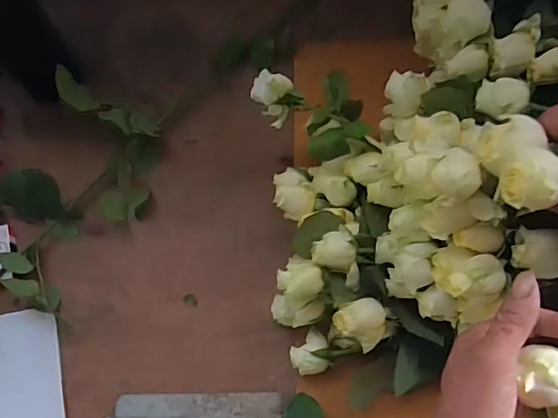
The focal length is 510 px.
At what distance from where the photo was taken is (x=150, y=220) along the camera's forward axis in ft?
2.114

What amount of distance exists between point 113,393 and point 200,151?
309 millimetres

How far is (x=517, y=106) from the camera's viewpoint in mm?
487

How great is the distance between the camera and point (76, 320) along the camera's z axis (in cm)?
59.7

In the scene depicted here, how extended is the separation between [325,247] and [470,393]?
225mm

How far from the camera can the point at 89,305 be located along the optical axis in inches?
23.86

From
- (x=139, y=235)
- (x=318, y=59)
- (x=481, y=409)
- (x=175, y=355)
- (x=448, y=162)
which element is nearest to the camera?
(x=481, y=409)

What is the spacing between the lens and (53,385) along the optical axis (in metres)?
0.567

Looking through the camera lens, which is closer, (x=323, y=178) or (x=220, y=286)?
(x=323, y=178)

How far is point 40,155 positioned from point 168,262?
8.46 inches

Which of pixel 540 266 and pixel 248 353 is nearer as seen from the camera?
pixel 540 266

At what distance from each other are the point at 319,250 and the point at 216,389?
0.209 m

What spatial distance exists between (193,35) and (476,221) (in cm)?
46.0

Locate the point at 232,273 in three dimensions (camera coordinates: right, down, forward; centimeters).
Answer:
(-5.7, 8.2, 62.1)

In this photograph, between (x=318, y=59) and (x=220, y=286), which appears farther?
(x=318, y=59)

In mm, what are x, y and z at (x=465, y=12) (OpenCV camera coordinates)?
(192, -196, 558)

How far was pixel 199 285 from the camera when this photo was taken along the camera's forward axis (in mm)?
616

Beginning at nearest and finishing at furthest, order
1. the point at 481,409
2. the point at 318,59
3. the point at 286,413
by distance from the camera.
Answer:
1. the point at 481,409
2. the point at 286,413
3. the point at 318,59

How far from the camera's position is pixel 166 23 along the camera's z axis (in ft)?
2.359

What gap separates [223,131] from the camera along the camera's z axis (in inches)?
26.27

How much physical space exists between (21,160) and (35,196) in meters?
0.062

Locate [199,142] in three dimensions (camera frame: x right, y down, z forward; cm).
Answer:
(-9.9, -7.8, 66.5)

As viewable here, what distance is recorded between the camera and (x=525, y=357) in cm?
32.2
